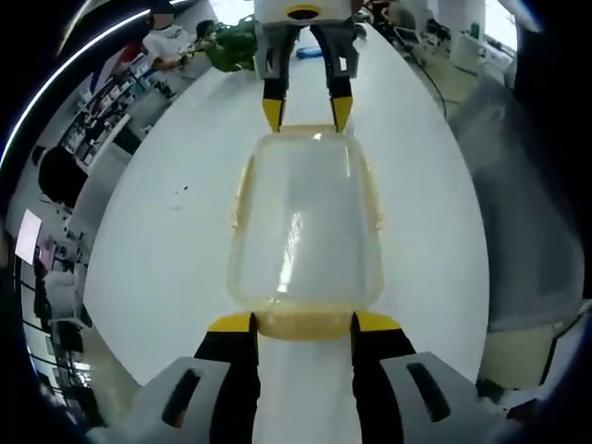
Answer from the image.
The range from the camera to the container at (305, 227) is two hundred four millimetres.
The range from the camera to the white table at (166, 250) is three hundred twenty-nine millimetres.
The range from the camera to the point at (344, 384) is one hundred eighty millimetres.
The range from the camera to the point at (302, 110) is four hundred fifteen millimetres.
The range from the camera to the point at (295, 133) is two hundred eleven millimetres.
The range from the camera to the point at (169, 357) is two hundred thirty-one millimetres.
